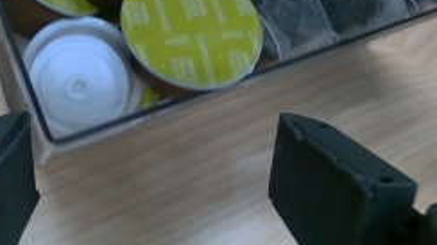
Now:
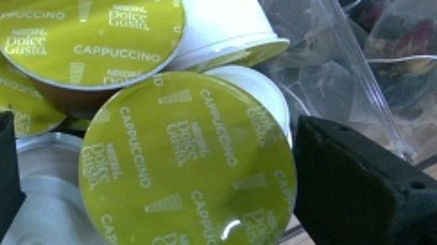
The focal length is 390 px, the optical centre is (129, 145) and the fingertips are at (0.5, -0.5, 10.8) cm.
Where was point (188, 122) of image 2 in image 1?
out of view
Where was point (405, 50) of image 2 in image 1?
out of view
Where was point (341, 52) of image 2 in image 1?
out of view
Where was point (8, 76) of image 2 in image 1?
out of view
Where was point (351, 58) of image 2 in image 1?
out of view
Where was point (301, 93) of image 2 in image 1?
[264, 14]
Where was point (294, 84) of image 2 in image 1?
[259, 8]
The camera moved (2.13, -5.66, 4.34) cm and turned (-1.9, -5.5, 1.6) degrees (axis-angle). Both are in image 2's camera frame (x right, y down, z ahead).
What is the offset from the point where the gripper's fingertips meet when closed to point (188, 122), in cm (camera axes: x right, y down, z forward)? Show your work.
In image 1: out of view, so can't triangulate
Estimated depth ≈ 9.8 cm
Right of the camera = (x - centre x) × depth / focal length = (188 - 129) × 9.8 / 390 = 1.5 cm
Down from the camera = (y - centre y) × depth / focal length = (122 - 145) × 9.8 / 390 = -0.6 cm
Offset = (right, down, depth) - fingertips = (1.5, -0.6, 9.8) - (0.5, -0.5, 10.8) = (1.0, -0.1, -1.0) cm
Would closing now pinch that exact spot? yes
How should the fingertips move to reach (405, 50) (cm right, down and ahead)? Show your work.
In image 1: out of view, so can't triangulate
Estimated depth ≈ 13.3 cm
Right of the camera = (x - centre x) × depth / focal length = (405 - 129) × 13.3 / 390 = 9.4 cm
Down from the camera = (y - centre y) × depth / focal length = (50 - 145) × 13.3 / 390 = -3.2 cm
Offset = (right, down, depth) - fingertips = (9.4, -3.2, 13.3) - (0.5, -0.5, 10.8) = (8.9, -2.7, 2.5) cm
Would closing now pinch that exact spot? no
